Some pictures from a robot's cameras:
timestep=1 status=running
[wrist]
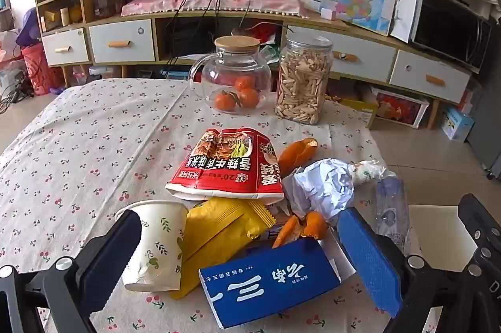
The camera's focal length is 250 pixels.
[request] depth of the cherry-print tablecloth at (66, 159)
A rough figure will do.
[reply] Around 34 centimeters
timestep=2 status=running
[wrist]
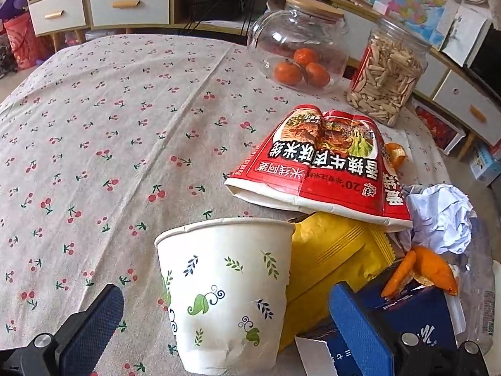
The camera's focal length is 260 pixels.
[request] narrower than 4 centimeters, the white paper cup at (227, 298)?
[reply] No
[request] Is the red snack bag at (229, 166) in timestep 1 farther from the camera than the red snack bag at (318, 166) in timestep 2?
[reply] Yes
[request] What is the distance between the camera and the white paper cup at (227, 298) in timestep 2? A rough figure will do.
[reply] Around 12 centimeters
